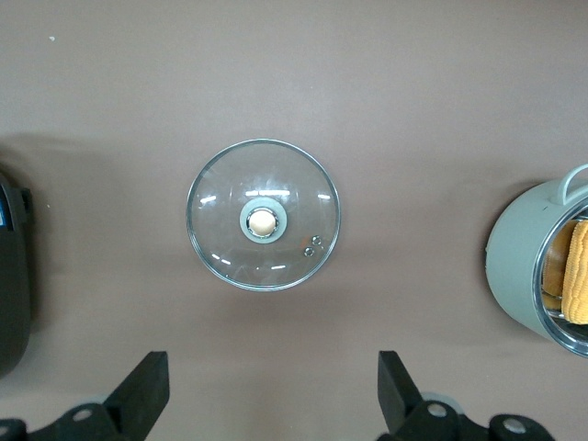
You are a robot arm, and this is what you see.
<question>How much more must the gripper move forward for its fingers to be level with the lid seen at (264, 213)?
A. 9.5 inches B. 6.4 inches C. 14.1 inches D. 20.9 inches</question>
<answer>C</answer>
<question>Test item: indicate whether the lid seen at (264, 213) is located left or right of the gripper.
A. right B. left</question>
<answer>B</answer>
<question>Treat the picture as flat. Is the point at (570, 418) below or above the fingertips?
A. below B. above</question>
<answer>A</answer>
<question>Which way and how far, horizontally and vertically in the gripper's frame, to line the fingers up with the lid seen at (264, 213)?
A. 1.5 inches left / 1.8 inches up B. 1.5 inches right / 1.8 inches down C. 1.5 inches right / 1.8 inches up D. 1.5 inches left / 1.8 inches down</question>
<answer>A</answer>
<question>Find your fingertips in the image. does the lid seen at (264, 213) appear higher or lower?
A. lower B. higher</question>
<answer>B</answer>
